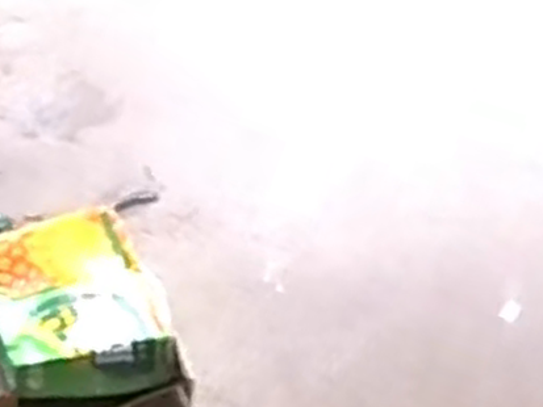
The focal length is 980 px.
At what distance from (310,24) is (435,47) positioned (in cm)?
28.9

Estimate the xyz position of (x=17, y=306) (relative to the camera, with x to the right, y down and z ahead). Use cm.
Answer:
(-41.3, 16.7, 156.4)

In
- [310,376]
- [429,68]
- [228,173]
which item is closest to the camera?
[310,376]

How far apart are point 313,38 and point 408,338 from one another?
837 millimetres

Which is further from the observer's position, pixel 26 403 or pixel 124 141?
pixel 124 141

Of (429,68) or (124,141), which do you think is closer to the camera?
(124,141)

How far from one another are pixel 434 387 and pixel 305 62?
2.792 feet

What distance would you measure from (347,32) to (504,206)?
64.7 centimetres

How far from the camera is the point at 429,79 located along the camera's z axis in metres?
2.24

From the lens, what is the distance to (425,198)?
1.86 m

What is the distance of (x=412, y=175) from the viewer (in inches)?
75.68

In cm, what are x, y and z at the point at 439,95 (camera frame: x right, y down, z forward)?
(36.1, -23.2, 220.7)

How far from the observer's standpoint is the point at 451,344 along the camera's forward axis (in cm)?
170.4

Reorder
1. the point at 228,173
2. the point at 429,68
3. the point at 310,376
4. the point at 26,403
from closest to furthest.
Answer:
the point at 26,403
the point at 310,376
the point at 228,173
the point at 429,68

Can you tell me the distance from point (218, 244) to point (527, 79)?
2.852ft

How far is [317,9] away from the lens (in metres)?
2.34

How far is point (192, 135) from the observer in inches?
76.89

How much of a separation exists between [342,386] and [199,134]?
1.955ft

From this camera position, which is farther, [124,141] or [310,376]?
[124,141]

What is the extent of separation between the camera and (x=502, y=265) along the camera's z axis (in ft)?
5.82

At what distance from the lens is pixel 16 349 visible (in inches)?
59.03

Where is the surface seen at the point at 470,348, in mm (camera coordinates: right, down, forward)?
(335, 247, 1694)

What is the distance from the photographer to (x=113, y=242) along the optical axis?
1.65 meters
